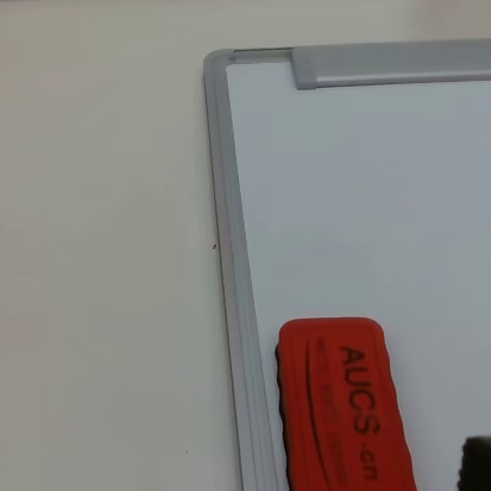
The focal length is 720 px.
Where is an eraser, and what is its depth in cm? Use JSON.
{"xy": [345, 421], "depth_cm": 34.8}
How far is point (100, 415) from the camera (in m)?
0.37
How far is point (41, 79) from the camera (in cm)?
55.3
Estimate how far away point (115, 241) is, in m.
0.45
